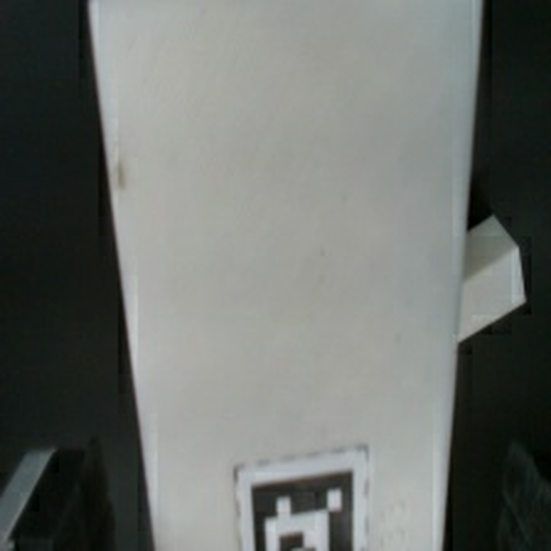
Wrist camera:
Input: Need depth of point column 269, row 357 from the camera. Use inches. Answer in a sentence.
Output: Relative to the camera, point column 269, row 357 sits at a depth of 2.8 inches.
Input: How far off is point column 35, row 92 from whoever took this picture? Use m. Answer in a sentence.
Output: Along the camera's viewing axis, point column 35, row 92 is 0.229 meters out.
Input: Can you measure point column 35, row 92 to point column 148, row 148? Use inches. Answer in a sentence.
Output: The 3D distance between point column 35, row 92 and point column 148, row 148 comes to 8.3 inches.
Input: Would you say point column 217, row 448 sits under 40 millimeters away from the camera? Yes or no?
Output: no
